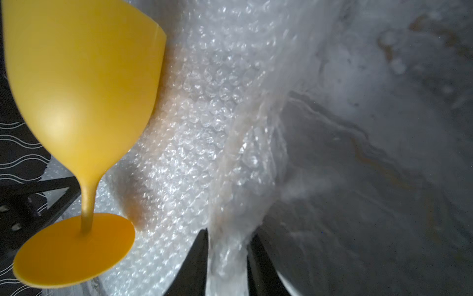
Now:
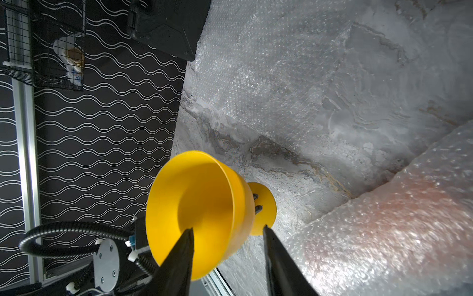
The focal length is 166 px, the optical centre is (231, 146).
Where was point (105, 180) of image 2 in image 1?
out of view
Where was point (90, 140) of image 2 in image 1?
out of view
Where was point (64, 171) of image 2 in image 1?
out of view
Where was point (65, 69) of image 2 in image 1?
out of view
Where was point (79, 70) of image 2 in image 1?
out of view
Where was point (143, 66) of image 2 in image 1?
out of view
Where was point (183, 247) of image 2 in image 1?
on the gripper
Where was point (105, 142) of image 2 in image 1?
out of view
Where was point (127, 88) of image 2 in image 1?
out of view
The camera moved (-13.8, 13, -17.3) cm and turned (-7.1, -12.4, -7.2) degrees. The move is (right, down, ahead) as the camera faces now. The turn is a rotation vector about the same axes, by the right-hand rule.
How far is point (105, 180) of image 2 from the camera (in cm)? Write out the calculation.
Match in image 1: out of view, so can't triangulate
Depth ≈ 61.1 cm
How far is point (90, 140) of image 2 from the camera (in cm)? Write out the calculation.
Match in image 1: out of view, so can't triangulate
Depth ≈ 53.8 cm
